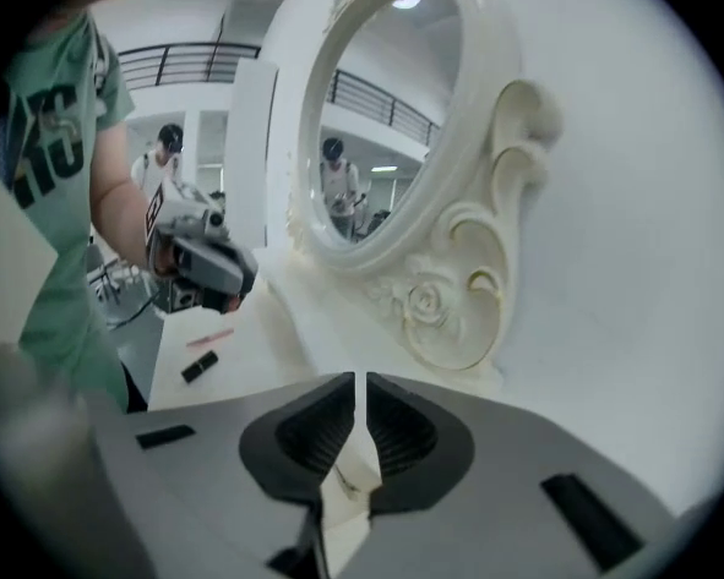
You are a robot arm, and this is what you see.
please estimate depth for the point at column 453, row 195
Answer: Approximately 15.9 cm.
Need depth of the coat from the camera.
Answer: No coat in view, so I can't say.
Find a pink stick and give the pixel.
Answer: column 212, row 337
Find the black lipstick. Give the pixel, then the depth in centimeters.
Answer: column 197, row 367, 24.8 cm
